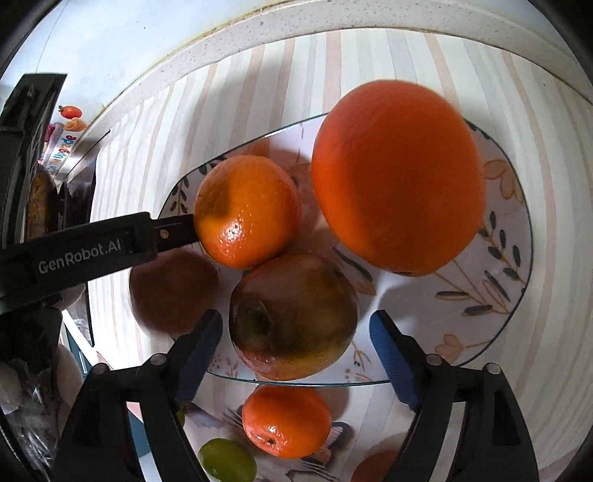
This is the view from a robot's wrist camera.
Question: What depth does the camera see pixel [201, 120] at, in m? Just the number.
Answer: 0.196

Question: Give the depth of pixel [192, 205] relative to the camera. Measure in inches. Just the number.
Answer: 6.7

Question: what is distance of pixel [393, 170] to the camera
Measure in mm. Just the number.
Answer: 62

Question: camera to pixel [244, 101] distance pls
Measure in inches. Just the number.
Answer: 6.9

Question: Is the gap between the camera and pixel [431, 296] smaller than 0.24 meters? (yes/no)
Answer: Yes

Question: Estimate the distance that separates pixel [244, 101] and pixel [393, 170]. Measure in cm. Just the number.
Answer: 17.9

